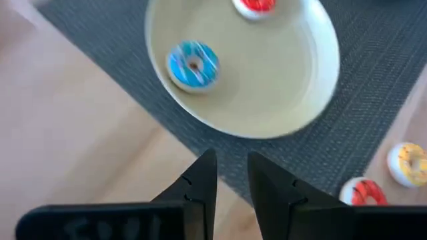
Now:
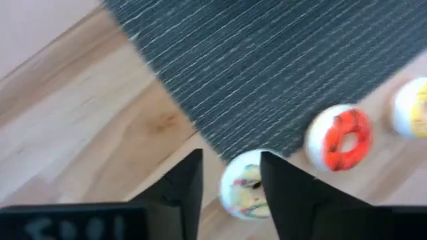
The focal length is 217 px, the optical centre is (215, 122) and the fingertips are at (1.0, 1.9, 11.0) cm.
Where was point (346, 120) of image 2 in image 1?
[361, 188]
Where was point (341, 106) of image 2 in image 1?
[354, 178]
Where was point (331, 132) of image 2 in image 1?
[354, 199]
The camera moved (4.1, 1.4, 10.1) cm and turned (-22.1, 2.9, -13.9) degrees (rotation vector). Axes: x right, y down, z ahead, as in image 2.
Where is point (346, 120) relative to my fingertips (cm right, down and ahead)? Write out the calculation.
In image 1: (361, 188)
Lens distortion: small, but the shift is too small to rely on once the turn is undone
Depth by eye ~ 15.4 cm
Right of the camera = (x - centre x) * depth / focal length = (346 - 215) * 15.4 / 217 = 9.3 cm
Down from the camera = (y - centre y) * depth / focal length = (120 - 122) * 15.4 / 217 = -0.1 cm
Offset = (right, down, depth) - fingertips = (9.3, -0.1, 15.4) - (1.0, 1.9, 11.0) = (8.3, -2.0, 4.4) cm
Would closing now pinch that exact spot? no
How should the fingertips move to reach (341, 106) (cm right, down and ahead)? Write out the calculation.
In image 1: (354, 178)
Lens distortion: small, but the shift is too small to rely on once the turn is undone
Depth by eye ~ 15.9 cm
Right of the camera ~ 9.4 cm
Down from the camera ~ -1.2 cm
Offset = (right, down, depth) - fingertips = (9.4, -1.2, 15.9) - (1.0, 1.9, 11.0) = (8.4, -3.1, 4.9) cm
Would closing now pinch that exact spot? no
